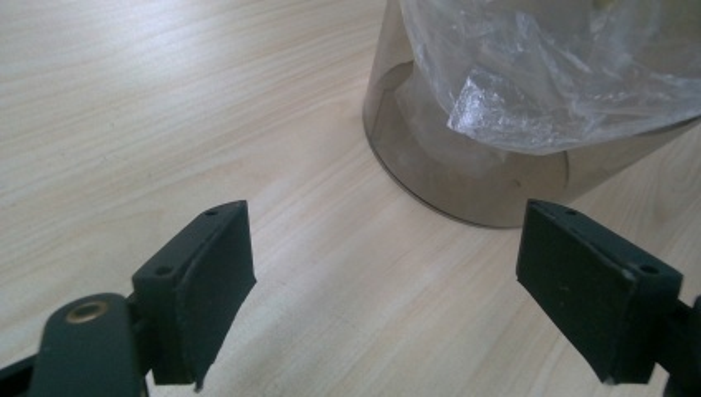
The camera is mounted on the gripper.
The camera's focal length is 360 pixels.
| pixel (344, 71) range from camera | 24.2 cm. |
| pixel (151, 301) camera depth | 6.3 cm. |
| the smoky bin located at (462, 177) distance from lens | 17.1 cm. |
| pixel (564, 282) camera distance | 8.0 cm. |
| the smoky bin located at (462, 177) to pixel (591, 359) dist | 10.6 cm. |
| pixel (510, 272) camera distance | 18.6 cm. |
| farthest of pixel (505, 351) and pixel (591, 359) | Pixel (505, 351). |
